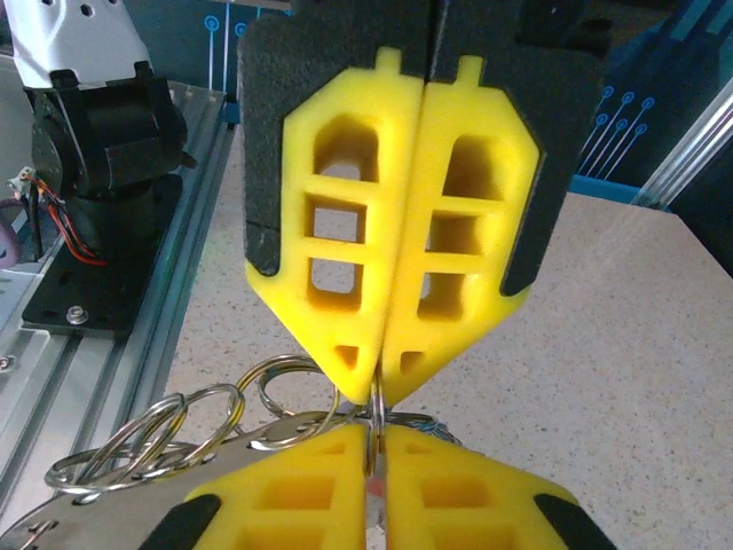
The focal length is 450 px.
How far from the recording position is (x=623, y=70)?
2.064 feet

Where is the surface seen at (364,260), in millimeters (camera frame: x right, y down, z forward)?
(-1, -3, 76)

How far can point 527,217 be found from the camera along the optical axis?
76mm

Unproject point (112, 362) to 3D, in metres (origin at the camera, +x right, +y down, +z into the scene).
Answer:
(-0.180, 0.059, 0.314)

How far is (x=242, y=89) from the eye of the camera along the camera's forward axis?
63 millimetres

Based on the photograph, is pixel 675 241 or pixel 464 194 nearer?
pixel 464 194

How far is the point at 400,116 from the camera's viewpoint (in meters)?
0.066

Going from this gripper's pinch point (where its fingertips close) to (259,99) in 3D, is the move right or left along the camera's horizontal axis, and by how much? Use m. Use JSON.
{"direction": "left", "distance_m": 0.017}

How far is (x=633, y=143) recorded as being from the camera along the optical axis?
2.345 ft

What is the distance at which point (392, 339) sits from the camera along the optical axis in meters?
0.085

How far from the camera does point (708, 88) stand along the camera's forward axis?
25.88 inches

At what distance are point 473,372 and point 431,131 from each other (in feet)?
1.146

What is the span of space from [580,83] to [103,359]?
1.119 ft

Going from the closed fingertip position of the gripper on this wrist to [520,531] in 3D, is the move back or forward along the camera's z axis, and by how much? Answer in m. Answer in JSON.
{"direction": "back", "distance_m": 0.037}

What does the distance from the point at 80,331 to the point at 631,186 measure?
2.726ft

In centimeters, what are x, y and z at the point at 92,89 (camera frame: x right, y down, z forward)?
(-16.5, -11.4, 26.6)

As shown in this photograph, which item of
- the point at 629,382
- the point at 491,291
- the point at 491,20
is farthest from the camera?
the point at 629,382

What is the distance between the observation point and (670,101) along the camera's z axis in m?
0.668

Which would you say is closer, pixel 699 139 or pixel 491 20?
pixel 491 20

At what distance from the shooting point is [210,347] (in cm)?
34.1

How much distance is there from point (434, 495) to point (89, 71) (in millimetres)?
304

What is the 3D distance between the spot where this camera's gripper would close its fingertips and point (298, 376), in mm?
261

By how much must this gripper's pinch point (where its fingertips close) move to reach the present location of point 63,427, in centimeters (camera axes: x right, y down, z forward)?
(-19.2, 5.8, 18.4)

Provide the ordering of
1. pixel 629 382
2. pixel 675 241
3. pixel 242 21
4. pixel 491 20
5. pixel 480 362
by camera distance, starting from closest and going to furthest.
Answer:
pixel 491 20
pixel 480 362
pixel 629 382
pixel 242 21
pixel 675 241

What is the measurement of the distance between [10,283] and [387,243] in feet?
1.226

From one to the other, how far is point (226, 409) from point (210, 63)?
0.478 metres

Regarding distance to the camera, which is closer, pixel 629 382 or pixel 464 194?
pixel 464 194
